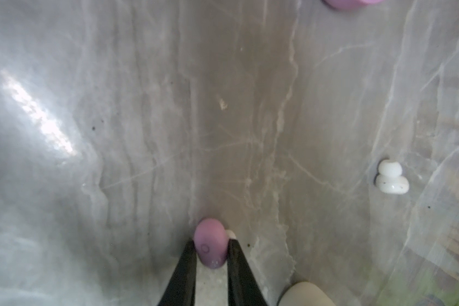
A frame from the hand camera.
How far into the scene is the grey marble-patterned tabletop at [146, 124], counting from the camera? 2.9 in
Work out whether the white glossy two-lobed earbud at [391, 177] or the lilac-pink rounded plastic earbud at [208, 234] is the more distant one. The white glossy two-lobed earbud
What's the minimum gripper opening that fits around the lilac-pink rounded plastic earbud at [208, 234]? 0.6 in
